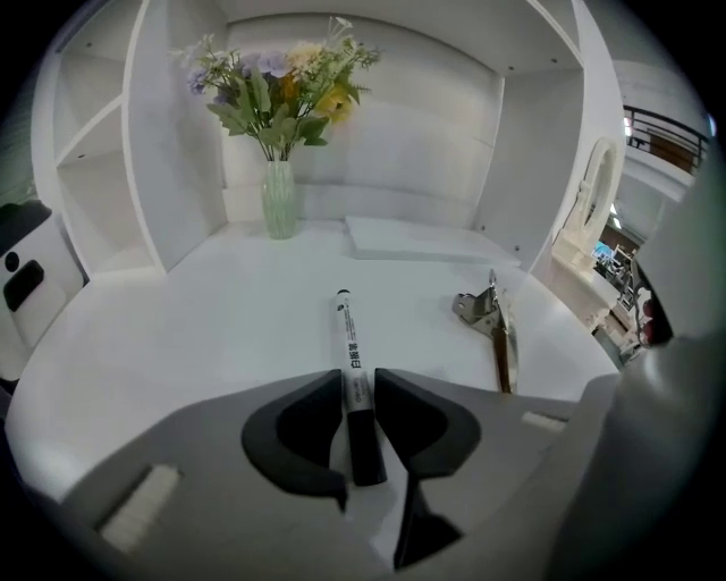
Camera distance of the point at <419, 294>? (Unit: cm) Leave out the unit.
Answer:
19.7
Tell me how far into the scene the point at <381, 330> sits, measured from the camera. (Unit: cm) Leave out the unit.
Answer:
15.0
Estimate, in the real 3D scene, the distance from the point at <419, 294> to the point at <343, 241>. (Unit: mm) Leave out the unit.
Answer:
168
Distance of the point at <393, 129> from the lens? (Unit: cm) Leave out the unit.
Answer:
30.3
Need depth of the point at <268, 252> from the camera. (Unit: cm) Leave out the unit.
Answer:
24.2
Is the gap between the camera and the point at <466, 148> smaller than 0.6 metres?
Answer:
yes
